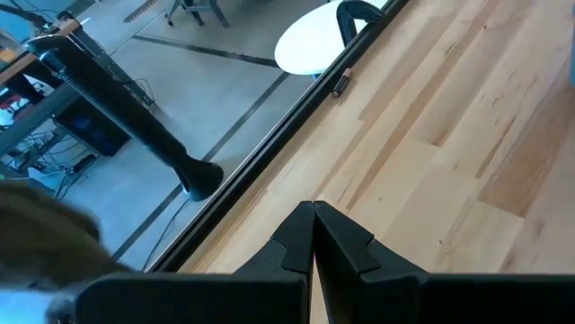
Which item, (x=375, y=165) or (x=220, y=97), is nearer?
(x=375, y=165)

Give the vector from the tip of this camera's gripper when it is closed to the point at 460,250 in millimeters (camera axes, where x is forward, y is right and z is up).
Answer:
(137, 136, -55)

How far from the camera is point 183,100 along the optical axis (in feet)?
8.401

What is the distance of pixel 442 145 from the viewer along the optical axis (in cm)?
31.3

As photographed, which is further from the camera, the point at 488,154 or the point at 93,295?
the point at 488,154

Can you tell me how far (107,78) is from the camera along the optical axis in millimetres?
1177

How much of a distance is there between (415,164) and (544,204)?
0.111 meters

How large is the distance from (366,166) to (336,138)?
65 millimetres

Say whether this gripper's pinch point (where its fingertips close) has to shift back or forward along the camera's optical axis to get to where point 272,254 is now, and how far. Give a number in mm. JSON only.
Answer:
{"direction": "back", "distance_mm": 44}

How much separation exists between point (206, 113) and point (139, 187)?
727 millimetres

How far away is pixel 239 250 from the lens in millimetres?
338

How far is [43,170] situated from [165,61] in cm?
161.4

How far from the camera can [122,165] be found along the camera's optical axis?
7.574 feet

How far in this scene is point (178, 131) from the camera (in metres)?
2.280

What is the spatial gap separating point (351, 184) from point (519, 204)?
0.153 meters

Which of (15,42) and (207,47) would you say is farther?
(207,47)

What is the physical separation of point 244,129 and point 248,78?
597 millimetres

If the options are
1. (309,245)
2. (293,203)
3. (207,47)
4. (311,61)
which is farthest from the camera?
(207,47)

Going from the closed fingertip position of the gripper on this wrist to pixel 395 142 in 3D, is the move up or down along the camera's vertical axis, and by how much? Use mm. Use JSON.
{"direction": "up", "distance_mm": 44}

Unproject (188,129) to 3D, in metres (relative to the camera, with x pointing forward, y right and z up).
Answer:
(2.244, -0.781, 0.272)

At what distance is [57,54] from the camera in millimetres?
1026

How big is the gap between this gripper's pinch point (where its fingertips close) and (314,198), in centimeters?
23.1

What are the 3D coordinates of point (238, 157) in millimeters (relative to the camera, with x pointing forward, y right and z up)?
(1806, -315, 46)

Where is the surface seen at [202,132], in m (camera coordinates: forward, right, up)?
(2.138, -0.638, 0.232)

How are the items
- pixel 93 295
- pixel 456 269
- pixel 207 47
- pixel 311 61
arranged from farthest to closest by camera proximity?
pixel 207 47 > pixel 311 61 > pixel 456 269 > pixel 93 295

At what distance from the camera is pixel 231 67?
2.573m

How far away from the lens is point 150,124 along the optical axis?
4.456 ft
